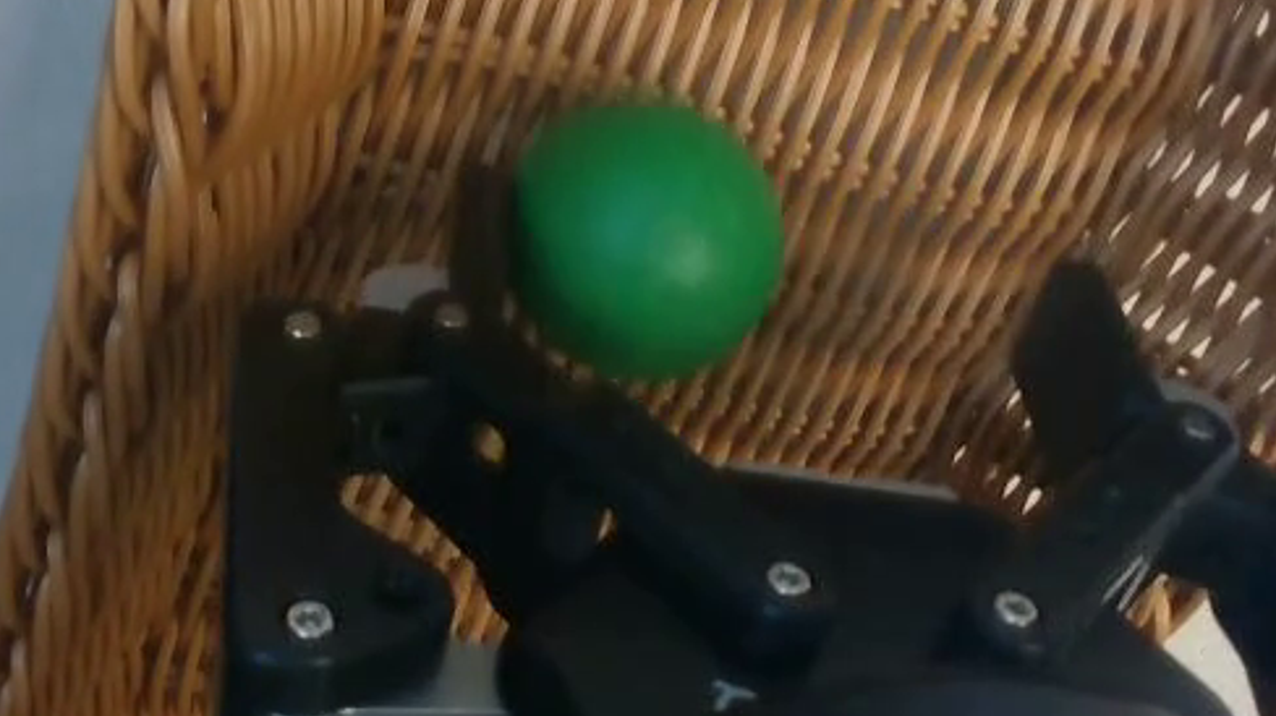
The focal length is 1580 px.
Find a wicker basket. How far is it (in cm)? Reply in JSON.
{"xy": [1007, 43], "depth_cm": 25.8}
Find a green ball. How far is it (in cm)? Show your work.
Position in the image: (647, 257)
Edge pixels: (647, 105), (647, 377)
Apparent span = 377 - 105 = 272 px
Physical span: about 3.9 cm
Depth = focal length * physical span / apparent span = 1580 * 3.9 / 272 = 22.7 cm
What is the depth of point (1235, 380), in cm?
25.4
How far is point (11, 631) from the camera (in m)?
0.258
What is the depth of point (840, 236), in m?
0.278
